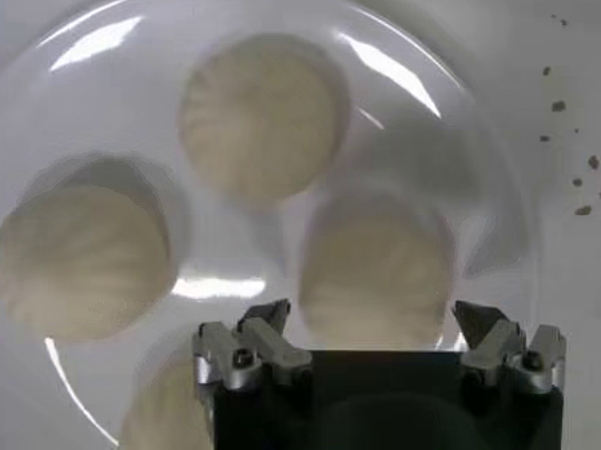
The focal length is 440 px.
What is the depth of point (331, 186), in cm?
25.0
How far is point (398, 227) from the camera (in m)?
0.251
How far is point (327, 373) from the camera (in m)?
0.151
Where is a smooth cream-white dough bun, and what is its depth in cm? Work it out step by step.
Position in the image: (78, 261)
Edges: (66, 189), (89, 339)
Size in the image = √((89 - 66)² + (339 - 189)²) = 152 px
Actual size ≈ 7.3 cm
Depth = focal length × actual size / size in the image = 440 × 7.3 / 152 = 21.1 cm
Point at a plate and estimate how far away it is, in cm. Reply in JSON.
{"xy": [72, 118], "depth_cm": 23.3}
